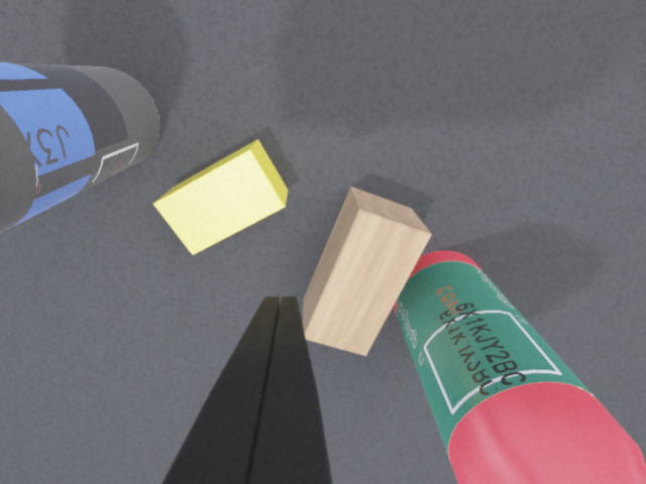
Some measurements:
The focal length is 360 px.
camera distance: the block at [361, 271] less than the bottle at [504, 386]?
no

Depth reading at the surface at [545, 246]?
25.6 centimetres

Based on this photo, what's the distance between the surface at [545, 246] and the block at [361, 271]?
14.4 centimetres

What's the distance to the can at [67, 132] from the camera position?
12.8 centimetres

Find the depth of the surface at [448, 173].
23.1 centimetres

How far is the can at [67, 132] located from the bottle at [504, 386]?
19.2 centimetres

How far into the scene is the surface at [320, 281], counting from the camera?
22.8 centimetres

